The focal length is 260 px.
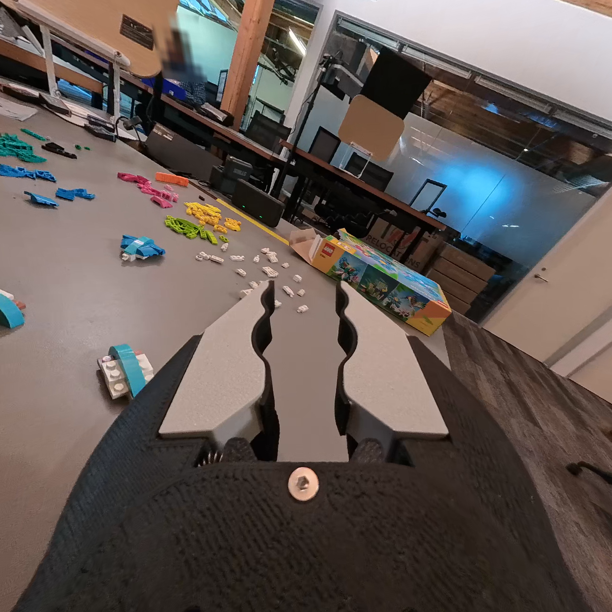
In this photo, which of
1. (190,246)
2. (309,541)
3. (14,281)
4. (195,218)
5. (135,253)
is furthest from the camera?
(195,218)

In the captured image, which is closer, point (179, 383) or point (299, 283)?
point (179, 383)

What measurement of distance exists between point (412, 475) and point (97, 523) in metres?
0.061

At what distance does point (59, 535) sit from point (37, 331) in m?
0.176

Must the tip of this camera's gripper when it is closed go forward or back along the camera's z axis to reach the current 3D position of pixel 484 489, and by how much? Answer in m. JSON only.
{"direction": "back", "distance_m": 0.101}

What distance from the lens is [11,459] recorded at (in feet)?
0.380

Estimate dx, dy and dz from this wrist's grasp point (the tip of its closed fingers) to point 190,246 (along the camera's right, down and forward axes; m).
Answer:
(-0.158, -0.069, 0.201)

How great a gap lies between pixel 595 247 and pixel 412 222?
296.9 cm

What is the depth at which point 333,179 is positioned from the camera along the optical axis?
180.4cm

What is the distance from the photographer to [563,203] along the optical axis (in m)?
2.971

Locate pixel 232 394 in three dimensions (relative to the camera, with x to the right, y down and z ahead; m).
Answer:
(-0.021, 0.025, 0.073)

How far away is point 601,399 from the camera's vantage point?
10.537 feet

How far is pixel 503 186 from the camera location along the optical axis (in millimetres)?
3163

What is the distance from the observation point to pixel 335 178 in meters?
1.789

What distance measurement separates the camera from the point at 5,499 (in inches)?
4.16

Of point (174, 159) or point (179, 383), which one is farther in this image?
point (174, 159)

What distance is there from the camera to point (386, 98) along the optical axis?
54.36 inches

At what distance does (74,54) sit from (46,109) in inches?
90.46

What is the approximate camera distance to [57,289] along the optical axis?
201mm

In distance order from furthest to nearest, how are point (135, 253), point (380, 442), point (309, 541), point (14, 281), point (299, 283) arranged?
point (299, 283)
point (135, 253)
point (14, 281)
point (380, 442)
point (309, 541)

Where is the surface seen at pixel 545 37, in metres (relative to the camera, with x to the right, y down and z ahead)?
(2.395, -2.692, 2.571)

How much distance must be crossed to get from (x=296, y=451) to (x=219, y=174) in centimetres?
65.2

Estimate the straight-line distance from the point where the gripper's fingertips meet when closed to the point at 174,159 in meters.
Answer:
0.785

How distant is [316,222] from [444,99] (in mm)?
2224

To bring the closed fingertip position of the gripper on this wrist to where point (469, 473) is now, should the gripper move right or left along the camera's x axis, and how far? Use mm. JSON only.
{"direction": "right", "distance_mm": 36}

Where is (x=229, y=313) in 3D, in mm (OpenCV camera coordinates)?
(-32, 3, 106)

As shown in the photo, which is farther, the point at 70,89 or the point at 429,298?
the point at 70,89
